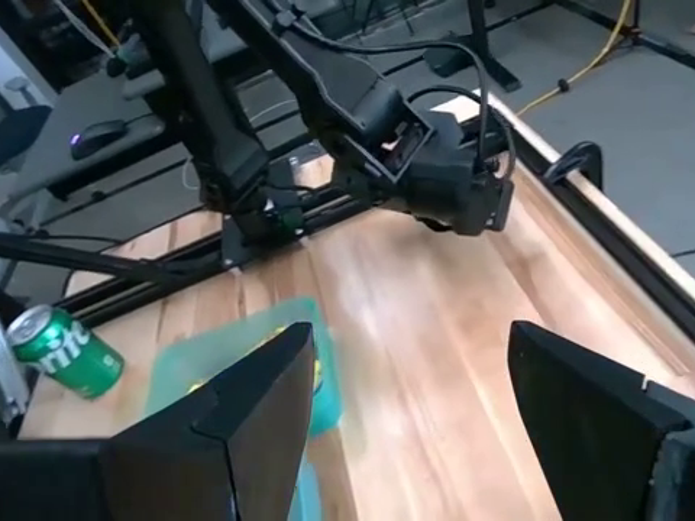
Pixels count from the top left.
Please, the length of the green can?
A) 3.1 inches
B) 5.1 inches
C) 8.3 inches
B) 5.1 inches
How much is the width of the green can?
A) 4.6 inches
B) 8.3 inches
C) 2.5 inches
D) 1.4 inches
C) 2.5 inches
